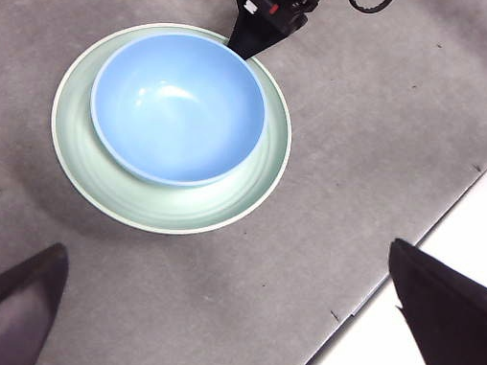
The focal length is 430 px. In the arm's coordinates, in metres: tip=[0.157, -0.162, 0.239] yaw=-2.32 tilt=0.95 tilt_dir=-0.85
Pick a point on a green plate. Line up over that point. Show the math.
Green plate: pixel (143, 205)
Where the gripper would land: (189, 364)
Gap right in the image ≈ -0.043 m
Gap up in the image ≈ 0.106 m
Image right, in the arm's axes = (cos(yaw), sin(yaw)) = (cos(-2.32), sin(-2.32)) = (-0.681, -0.732)
Image up, in the arm's axes = (-sin(yaw), cos(yaw)) = (0.732, -0.681)
Move = gap right × image right + gap up × image up = -0.043 × (-0.681, -0.732) + 0.106 × (0.732, -0.681) = (0.107, -0.041) m
Goal = tip + move = (0.157, -0.162) + (0.107, -0.041) = (0.264, -0.203) m
Distance to move = √(0.107² + (-0.041)²) = 0.115 m
Lined up before the move (within 0.02 m)? 0.115 ≥ 0.02, so no
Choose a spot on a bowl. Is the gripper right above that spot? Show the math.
Bowl: pixel (179, 110)
Where the gripper would land: (189, 364)
Gap right in the image ≈ -0.021 m
Gap up in the image ≈ 0.205 m
Image right, in the arm's axes = (cos(yaw), sin(yaw)) = (cos(-2.32), sin(-2.32)) = (-0.681, -0.732)
Image up, in the arm's axes = (-sin(yaw), cos(yaw)) = (0.732, -0.681)
Move = gap right × image right + gap up × image up = -0.021 × (-0.681, -0.732) + 0.205 × (0.732, -0.681) = (0.164, -0.124) m
Goal = tip + move = (0.157, -0.162) + (0.164, -0.124) = (0.321, -0.286) m
Distance to move = √(0.164² + (-0.124)²) = 0.206 m
Lined up (within 0.02 m)? 0.206 ≥ 0.02, so no
